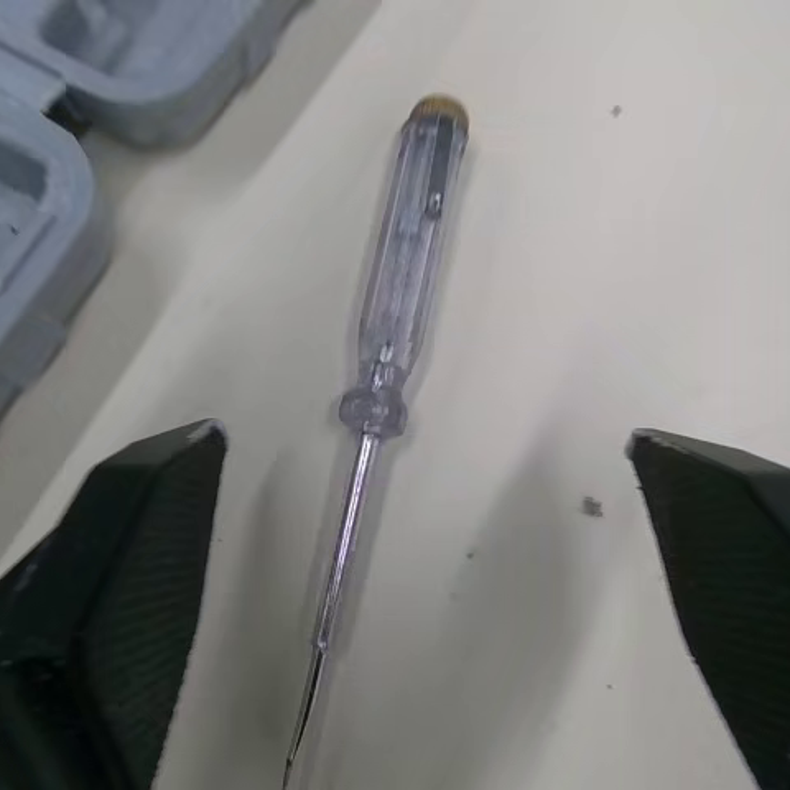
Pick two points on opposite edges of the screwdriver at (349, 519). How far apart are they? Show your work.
Physical span ≈ 12.9 cm
Edge pixels: (298, 754), (442, 95)
Span in pixels = √((442 − 298)² + (754 − 95)²) = 675 px
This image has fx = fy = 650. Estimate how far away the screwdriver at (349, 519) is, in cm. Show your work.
Depth = focal length × physical span / span in pixels = 650 × 12.9 / 675 = 12.4 cm
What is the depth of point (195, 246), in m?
0.126
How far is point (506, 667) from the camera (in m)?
0.116
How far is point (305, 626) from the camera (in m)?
0.114
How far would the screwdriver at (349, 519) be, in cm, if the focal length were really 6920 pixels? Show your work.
Depth = focal length × physical span / span in pixels = 6920 × 12.9 / 675 = 132.2 cm
